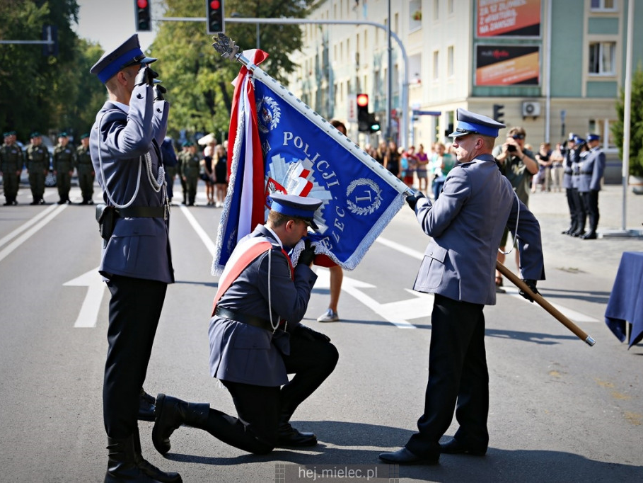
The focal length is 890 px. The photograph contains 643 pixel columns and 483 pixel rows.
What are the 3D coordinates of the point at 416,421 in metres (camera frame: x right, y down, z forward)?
(0.62, 1.16, 5.75)

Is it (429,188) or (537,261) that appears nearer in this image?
(537,261)

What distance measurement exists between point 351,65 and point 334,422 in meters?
64.1

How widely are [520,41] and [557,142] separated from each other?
5126 mm

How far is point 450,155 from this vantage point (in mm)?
20652

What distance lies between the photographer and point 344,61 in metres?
70.5

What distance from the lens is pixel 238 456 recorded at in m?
5.06

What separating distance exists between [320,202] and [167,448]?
1635 millimetres

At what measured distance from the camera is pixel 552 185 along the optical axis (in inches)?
1456

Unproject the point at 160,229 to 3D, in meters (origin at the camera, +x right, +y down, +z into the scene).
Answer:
(-0.85, -0.07, 4.67)

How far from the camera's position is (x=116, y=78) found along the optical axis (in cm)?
459

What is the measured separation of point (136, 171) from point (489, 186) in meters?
1.93

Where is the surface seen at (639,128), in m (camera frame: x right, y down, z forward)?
(10.52, -3.74, 29.18)

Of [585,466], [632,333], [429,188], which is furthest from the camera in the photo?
[429,188]

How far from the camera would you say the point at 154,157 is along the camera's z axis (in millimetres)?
4696

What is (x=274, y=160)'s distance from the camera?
18.9ft

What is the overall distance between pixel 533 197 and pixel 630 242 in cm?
1357

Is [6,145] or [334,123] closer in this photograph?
[334,123]

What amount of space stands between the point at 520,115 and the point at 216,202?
1930cm

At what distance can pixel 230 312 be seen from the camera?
4.86 meters

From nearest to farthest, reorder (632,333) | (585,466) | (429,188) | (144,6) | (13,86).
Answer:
1. (585,466)
2. (632,333)
3. (144,6)
4. (429,188)
5. (13,86)

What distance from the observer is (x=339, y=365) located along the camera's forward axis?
7.19 m

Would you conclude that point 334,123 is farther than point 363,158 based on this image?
Yes
